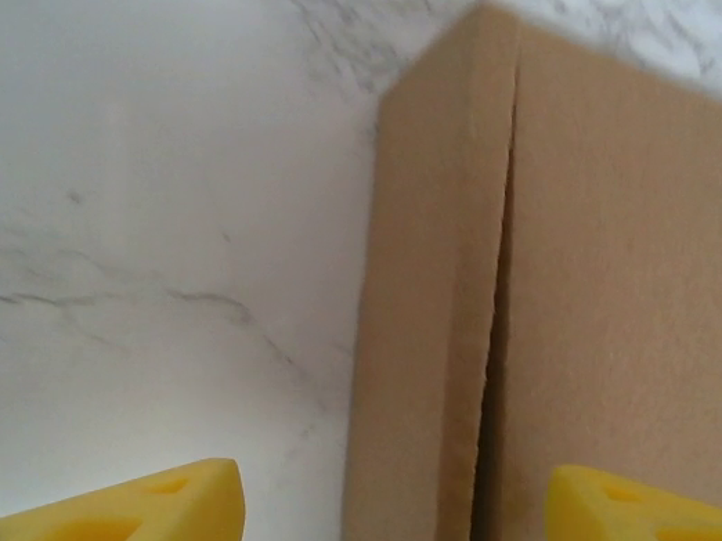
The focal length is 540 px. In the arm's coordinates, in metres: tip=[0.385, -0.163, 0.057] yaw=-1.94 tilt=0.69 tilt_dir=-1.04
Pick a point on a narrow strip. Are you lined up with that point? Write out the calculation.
Narrow strip: pixel (422, 378)
Where the gripper would land if lowered vertically: (314, 440)
Offset right in the image ≈ 0.009 m
Offset up in the image ≈ 0.018 m
Image right, in the arm's axes = (cos(yaw), sin(yaw)) = (cos(-1.94), sin(-1.94)) = (-0.361, -0.933)
Image up, in the arm's axes = (-sin(yaw), cos(yaw)) = (0.933, -0.361)
Move = offset right * image right + offset up * image up = 0.009 * (-0.361, -0.933) + 0.018 * (0.933, -0.361) = (0.014, -0.015) m
New position = tip + move = (0.385, -0.163) + (0.014, -0.015) = (0.399, -0.178) m
Length of the move = sqrt(0.014^2 + (-0.015)^2) = 0.021 m
Lined up (within 0.02 m)? 0.021 >= 0.02, so no
